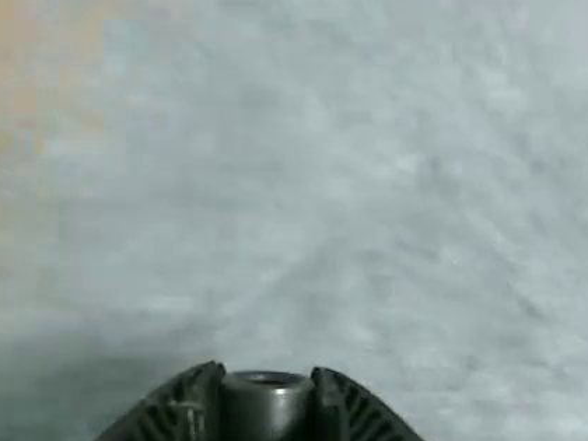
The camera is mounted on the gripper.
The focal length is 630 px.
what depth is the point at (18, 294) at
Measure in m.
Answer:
0.19 meters
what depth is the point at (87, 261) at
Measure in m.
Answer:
0.19 meters
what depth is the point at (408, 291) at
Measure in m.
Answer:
0.18 meters
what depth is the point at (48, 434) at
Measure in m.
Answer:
0.18 meters
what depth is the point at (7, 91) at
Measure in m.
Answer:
0.20 meters
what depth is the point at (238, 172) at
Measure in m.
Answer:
0.19 meters
